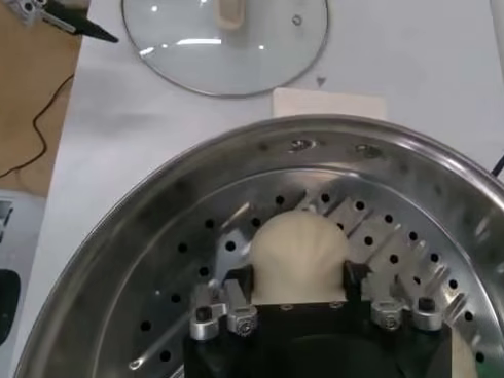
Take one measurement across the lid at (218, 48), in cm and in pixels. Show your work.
True span ≈ 24.3 cm
Edge pixels: (137, 48), (322, 48)
Apparent span = 322 − 137 = 185 px
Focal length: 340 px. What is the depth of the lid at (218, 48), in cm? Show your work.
Distance from the camera = focal length × true span ÷ apparent span = 340 × 24.3 ÷ 185 = 44.7 cm
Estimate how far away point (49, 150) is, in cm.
112.0
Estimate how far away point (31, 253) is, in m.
0.81
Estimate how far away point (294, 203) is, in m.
0.25
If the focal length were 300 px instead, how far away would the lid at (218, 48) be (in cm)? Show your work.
Distance from the camera = focal length × true span ÷ apparent span = 300 × 24.3 ÷ 185 = 39.4 cm
